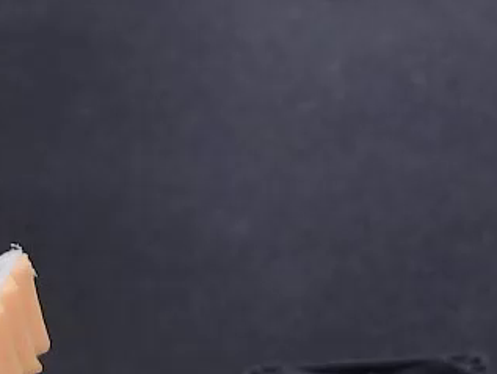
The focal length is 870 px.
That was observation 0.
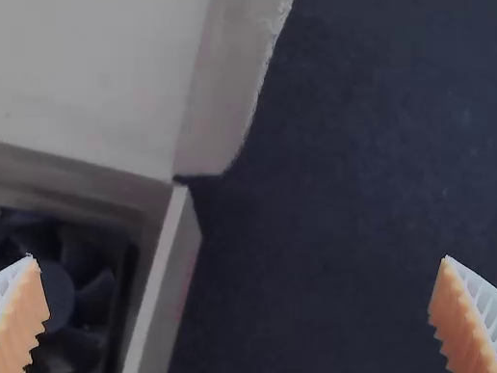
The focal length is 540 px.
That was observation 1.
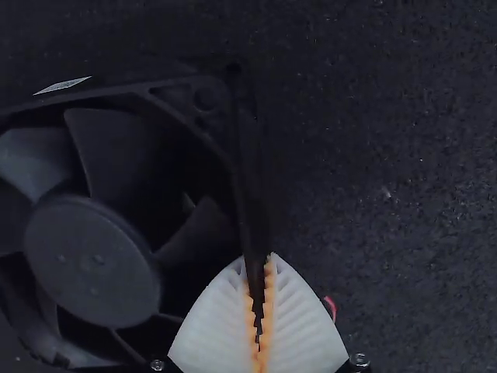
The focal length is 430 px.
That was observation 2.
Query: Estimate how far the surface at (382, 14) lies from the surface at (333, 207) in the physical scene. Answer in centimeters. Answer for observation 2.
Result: 6 cm.
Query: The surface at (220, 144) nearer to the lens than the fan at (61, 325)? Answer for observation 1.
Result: Yes.
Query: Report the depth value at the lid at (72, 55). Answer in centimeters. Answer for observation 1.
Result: 24 cm.
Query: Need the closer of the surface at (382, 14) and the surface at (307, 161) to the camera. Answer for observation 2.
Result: The surface at (382, 14).
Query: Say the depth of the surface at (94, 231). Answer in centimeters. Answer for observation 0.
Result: 47 cm.
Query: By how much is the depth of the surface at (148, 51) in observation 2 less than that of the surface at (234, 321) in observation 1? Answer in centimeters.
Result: 20 cm.
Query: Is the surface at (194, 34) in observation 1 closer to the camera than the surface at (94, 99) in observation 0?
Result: Yes.
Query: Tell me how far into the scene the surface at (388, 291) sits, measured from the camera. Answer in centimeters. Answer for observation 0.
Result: 40 cm.
